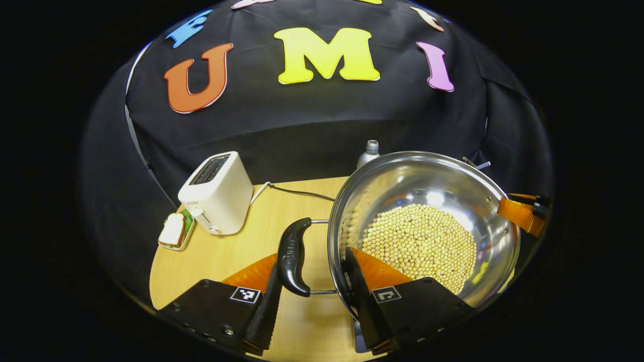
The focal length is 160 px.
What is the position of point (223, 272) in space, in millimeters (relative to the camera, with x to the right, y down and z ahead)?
(-171, 176, 201)

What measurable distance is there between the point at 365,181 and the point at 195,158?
1.806 feet

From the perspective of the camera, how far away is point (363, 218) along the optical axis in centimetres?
19.0

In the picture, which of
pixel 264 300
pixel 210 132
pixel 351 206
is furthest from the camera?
pixel 210 132

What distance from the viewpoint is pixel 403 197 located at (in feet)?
0.70

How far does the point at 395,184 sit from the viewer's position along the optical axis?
8.20 inches

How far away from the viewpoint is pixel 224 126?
383 mm

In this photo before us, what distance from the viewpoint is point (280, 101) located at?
36.4 cm

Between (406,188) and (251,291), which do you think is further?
(406,188)

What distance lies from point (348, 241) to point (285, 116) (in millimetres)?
383

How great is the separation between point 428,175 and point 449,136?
49.6 centimetres

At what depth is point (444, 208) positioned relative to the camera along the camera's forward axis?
194 millimetres

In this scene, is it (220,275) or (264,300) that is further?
(220,275)

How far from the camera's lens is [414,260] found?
144 mm

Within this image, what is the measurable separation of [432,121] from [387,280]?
59.1 cm

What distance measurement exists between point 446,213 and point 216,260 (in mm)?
404

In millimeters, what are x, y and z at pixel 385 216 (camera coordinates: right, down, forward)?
(87, 50, 201)

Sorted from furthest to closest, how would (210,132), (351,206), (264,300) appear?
(210,132), (351,206), (264,300)

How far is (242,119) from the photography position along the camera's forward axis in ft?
1.24

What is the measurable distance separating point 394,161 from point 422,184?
67 millimetres

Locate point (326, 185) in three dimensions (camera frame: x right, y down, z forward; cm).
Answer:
(1.3, 0.5, 40.0)

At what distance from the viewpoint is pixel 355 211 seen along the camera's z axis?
17.7 cm

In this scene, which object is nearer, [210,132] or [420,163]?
[420,163]
